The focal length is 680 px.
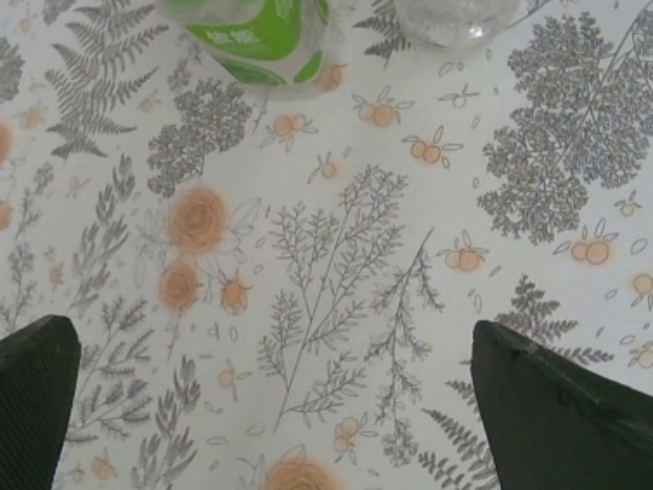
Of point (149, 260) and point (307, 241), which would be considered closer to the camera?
point (307, 241)

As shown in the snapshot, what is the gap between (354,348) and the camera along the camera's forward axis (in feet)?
1.196

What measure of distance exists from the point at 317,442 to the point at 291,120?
0.185 metres

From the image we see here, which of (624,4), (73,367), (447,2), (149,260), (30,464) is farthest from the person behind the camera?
(149,260)

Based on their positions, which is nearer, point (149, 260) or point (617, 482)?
point (617, 482)

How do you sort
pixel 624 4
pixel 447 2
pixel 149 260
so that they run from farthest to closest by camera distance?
pixel 149 260 > pixel 624 4 > pixel 447 2

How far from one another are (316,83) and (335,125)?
0.085ft

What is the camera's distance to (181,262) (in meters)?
0.411

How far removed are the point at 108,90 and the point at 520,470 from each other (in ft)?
1.346

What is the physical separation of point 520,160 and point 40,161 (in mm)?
322

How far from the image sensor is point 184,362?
397mm

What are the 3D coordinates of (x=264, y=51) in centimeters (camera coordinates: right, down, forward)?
(-3.2, -9.8, 34.0)

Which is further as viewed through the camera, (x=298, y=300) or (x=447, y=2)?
(x=298, y=300)

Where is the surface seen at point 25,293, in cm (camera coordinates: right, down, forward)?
(-20.7, 3.3, 44.8)

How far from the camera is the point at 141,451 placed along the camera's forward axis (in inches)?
15.56

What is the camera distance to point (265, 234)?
1.296ft

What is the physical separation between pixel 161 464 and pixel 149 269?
118mm

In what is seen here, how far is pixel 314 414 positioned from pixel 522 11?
24.2cm

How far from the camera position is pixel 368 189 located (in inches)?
14.94

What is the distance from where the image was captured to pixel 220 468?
37.7 centimetres

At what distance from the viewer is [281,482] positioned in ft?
1.193

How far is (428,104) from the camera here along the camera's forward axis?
1.238ft

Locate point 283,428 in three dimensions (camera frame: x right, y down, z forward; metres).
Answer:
(-0.024, 0.100, 0.369)
